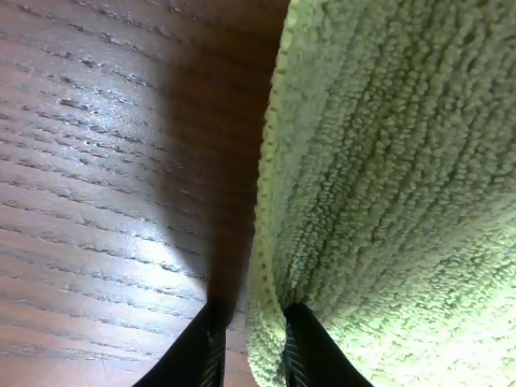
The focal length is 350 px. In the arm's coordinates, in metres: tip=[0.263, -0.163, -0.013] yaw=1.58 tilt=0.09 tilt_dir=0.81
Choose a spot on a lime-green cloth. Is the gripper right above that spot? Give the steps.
Lime-green cloth: pixel (425, 235)
Going straight down, the gripper lands at: (247, 317)
Offset right in the image ≈ 0.041 m
Offset up in the image ≈ 0.028 m
Image right, in the arm's axes = (cos(yaw), sin(yaw)) = (cos(1.58), sin(1.58)) = (-0.009, 1.000)
Image up, in the arm's axes = (-sin(yaw), cos(yaw)) = (-1.000, -0.009)
Move = offset right × image right + offset up × image up = 0.041 × (-0.009, 1.000) + 0.028 × (-1.000, -0.009) = (-0.028, 0.041) m
Goal = tip + move = (0.263, -0.163) + (-0.028, 0.041) = (0.235, -0.122) m
Distance to move = √((-0.028)² + 0.041²) = 0.050 m
Lined up (within 0.02 m)? 0.050 ≥ 0.02, so no
